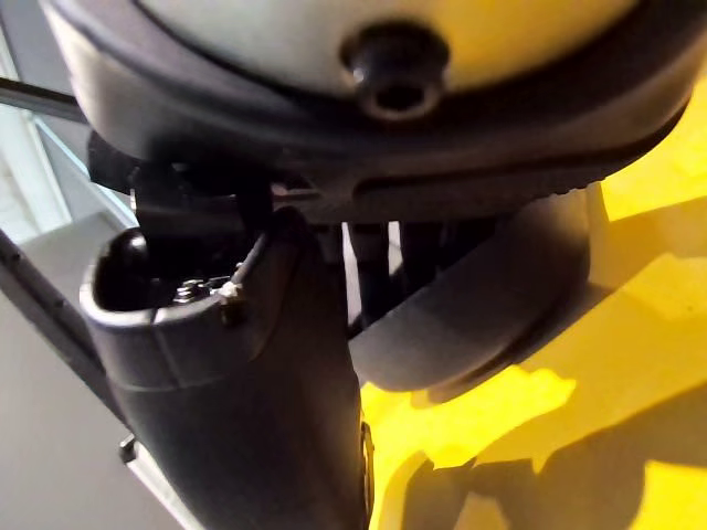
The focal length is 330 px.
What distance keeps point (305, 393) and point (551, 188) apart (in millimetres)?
62

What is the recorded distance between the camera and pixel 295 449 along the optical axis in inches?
2.59

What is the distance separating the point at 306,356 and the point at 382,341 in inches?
2.52

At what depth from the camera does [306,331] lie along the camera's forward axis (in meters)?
0.063

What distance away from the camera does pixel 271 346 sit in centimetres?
5.6

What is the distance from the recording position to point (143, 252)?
0.201ft

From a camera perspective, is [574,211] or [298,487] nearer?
[298,487]

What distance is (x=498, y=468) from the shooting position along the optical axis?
14.0 cm

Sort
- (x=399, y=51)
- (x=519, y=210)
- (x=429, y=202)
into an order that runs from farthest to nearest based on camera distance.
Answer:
(x=519, y=210) > (x=429, y=202) > (x=399, y=51)

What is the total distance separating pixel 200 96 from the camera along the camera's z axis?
4.8 cm

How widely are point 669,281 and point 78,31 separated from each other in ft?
0.562

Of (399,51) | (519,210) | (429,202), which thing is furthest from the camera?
(519,210)

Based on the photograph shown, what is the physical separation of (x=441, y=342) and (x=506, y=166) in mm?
79

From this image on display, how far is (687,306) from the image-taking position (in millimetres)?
113

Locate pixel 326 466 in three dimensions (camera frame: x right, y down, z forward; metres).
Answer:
(-0.007, 0.043, 0.074)

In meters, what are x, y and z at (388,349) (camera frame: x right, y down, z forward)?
(0.010, 0.030, 0.125)

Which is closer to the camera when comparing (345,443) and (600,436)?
(345,443)

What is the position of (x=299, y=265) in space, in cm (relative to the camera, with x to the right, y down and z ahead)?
(-1.1, -0.1, 6.1)

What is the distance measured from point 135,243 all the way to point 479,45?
0.213ft

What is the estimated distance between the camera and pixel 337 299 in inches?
2.92

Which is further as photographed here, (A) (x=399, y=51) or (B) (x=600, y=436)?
(B) (x=600, y=436)

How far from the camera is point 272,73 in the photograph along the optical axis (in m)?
0.048
